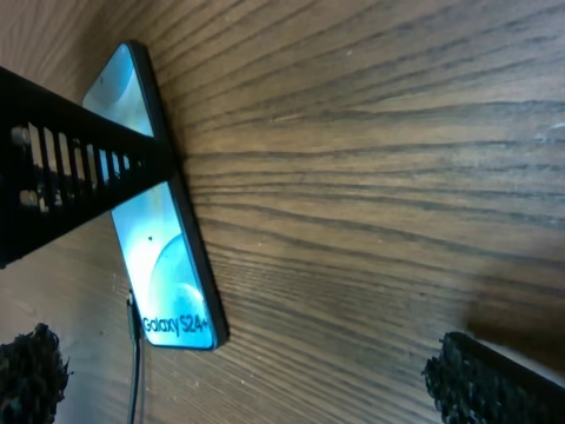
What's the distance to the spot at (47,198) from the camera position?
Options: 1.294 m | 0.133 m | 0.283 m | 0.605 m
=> 0.133 m
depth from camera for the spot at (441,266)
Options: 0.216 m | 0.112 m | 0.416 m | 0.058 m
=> 0.112 m
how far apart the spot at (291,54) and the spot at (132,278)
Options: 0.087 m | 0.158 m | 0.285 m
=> 0.158 m
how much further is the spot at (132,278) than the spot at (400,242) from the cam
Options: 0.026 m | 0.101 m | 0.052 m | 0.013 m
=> 0.101 m
